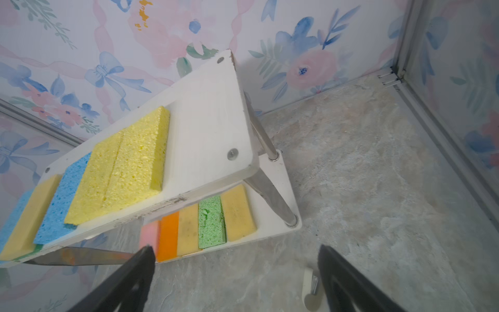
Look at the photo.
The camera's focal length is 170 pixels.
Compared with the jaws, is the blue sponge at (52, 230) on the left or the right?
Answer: Left
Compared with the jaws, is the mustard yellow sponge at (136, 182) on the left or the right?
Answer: Left
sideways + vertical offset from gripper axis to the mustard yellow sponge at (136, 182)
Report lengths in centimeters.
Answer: Left: 11 cm, down: 2 cm
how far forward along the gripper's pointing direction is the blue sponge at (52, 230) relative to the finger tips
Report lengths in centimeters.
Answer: 11 cm
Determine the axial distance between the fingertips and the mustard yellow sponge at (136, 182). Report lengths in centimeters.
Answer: 10 cm
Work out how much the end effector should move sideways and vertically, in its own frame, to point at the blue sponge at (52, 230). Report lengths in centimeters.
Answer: Left: 26 cm, down: 10 cm
